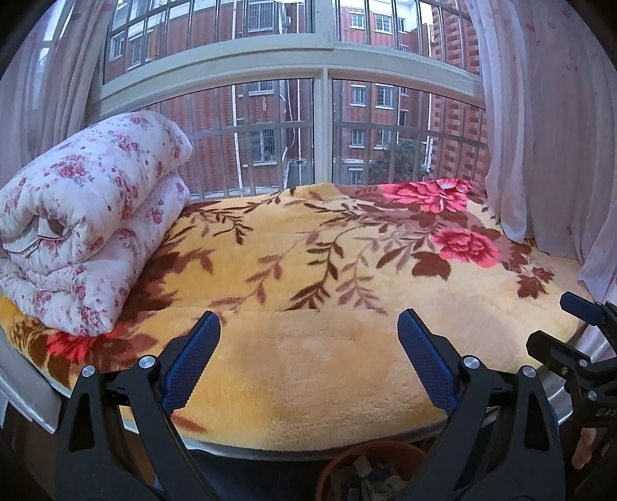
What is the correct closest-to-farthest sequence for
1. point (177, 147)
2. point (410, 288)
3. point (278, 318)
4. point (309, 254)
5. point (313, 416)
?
point (313, 416) → point (278, 318) → point (410, 288) → point (309, 254) → point (177, 147)

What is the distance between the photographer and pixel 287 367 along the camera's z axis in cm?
24.7

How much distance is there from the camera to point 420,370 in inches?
3.28

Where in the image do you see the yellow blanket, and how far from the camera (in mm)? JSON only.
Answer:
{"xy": [328, 366], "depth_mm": 248}

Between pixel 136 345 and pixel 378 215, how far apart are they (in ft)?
2.00

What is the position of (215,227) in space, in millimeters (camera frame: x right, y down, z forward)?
(-233, -55, 547)

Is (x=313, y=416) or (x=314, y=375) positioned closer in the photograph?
(x=313, y=416)

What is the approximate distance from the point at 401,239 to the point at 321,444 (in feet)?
1.48

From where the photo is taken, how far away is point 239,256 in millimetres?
447

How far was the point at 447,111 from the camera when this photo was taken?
72.8cm

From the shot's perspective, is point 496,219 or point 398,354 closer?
point 398,354

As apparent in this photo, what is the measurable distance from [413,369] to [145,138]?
0.66 metres

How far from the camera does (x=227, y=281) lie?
0.40 m

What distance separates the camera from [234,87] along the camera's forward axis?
65.0cm

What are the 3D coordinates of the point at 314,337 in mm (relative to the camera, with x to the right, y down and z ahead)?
(5, 110, 288)

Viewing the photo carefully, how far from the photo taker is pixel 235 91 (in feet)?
2.16

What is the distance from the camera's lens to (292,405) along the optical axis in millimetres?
209

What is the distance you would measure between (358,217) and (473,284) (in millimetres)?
331
